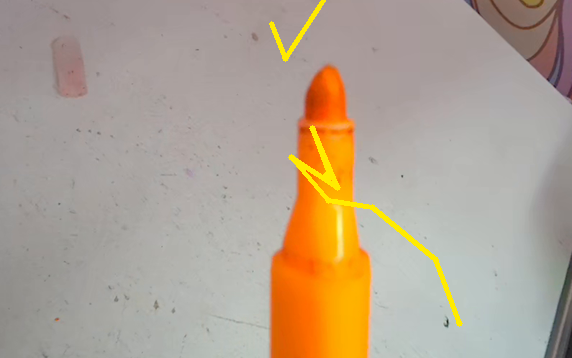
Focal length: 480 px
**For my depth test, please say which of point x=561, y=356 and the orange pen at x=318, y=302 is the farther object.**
Point x=561, y=356.

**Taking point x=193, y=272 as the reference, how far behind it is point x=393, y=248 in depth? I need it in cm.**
Around 6.8 centimeters.

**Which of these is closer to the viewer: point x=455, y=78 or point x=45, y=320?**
Point x=45, y=320.

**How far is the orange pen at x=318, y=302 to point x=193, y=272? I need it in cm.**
Around 22.3 centimeters.

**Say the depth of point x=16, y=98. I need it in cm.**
Around 29.0 centimeters.

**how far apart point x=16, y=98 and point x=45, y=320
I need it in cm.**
Around 12.4 centimeters.

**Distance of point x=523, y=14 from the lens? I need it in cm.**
Around 60.6 centimeters.

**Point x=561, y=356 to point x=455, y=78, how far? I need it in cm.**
Around 25.3 centimeters.

